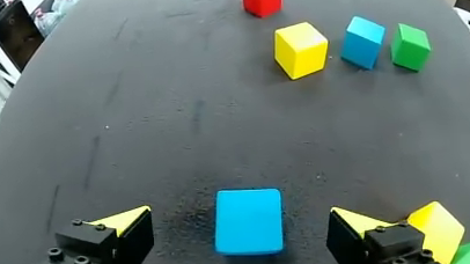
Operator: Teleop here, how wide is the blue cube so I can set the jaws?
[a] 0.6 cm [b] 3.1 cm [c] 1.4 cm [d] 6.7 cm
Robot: [b] 3.1 cm
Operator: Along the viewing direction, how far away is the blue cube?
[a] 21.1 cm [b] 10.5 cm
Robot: [b] 10.5 cm
